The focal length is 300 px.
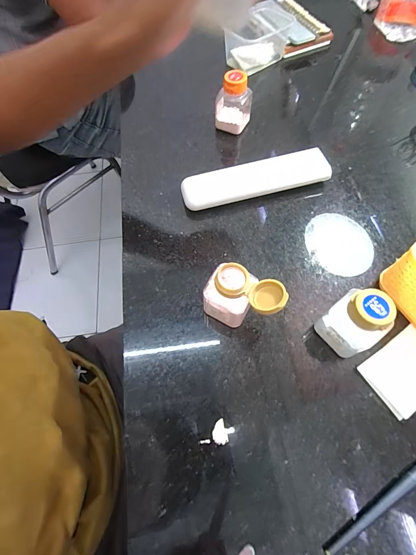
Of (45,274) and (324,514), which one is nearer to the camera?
(324,514)

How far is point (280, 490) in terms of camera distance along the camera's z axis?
252 mm

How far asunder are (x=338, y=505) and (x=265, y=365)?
0.360 feet

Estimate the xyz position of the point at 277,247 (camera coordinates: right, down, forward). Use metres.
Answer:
(0.078, -0.036, 0.343)

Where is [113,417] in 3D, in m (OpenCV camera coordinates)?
(-0.142, 0.205, 0.458)

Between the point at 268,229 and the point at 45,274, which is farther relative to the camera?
the point at 45,274

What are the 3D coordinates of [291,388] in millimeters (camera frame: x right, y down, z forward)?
(73, 97, 283)

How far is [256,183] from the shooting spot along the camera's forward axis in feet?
1.18

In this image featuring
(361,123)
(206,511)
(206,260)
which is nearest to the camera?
(206,511)

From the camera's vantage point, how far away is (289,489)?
252 millimetres

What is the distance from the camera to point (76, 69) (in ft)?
0.76

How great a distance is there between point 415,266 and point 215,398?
20.8cm

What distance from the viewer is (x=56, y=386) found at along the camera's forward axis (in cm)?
35.3

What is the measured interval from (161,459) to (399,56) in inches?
29.81

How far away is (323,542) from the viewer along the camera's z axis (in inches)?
9.43

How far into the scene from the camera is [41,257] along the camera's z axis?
1227mm

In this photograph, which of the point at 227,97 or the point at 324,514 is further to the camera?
the point at 227,97

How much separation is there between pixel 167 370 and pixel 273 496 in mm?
126

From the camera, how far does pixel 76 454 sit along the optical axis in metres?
0.35

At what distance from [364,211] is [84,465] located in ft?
1.45

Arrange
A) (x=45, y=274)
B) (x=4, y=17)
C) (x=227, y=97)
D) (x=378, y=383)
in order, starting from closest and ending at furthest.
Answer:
(x=378, y=383) < (x=227, y=97) < (x=4, y=17) < (x=45, y=274)

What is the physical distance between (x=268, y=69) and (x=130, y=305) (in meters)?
0.46

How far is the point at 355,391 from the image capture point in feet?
0.92
